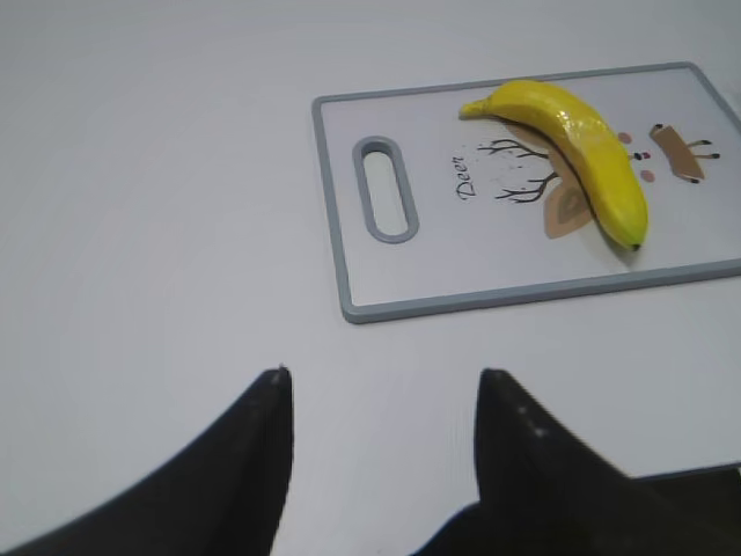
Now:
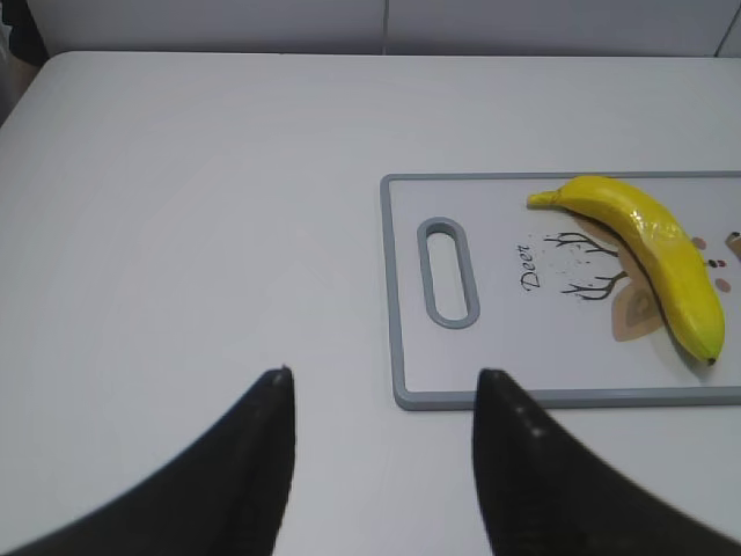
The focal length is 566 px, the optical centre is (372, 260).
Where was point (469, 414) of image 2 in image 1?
[415, 321]
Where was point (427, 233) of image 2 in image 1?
[363, 153]
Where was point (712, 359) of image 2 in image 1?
[637, 245]
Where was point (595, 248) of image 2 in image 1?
[526, 152]
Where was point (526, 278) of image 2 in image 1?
[461, 188]
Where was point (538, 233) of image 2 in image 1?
[472, 143]
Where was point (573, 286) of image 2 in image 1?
[507, 191]
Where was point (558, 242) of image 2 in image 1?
[491, 150]
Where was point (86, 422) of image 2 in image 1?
[33, 371]
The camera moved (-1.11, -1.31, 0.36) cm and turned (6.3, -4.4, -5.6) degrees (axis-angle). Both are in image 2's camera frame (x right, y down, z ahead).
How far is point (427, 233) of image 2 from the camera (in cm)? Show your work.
In image 1: (363, 153)
Lens distortion: small
With the camera's turn undone = (363, 153) rotated by (-6.3, 4.4, 5.6) degrees = (414, 218)
Parallax in y = 218 - 233 = -15 px
Pixels from centre = 218 - 260 = -42 px
Depth = (focal length × move down - pixels from centre × move ahead) / parallax = (566 × (-1.31) - (-42) × 0.36) / (-15) = (-741.46 - (-15.12)) / (-15) = -726.34 / (-15) = 48.4 cm
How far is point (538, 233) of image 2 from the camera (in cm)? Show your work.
In image 1: (472, 143)
Lens distortion: small
With the camera's turn undone = (472, 143) rotated by (-6.3, 4.4, 5.6) degrees = (524, 218)
Parallax in y = 218 - 233 = -15 px
Pixels from centre = 218 - 260 = -42 px
Depth = (focal length × move down - pixels from centre × move ahead) / parallax = (566 × (-1.31) - (-42) × 0.36) / (-15) = (-741.46 - (-15.12)) / (-15) = -726.34 / (-15) = 48.4 cm
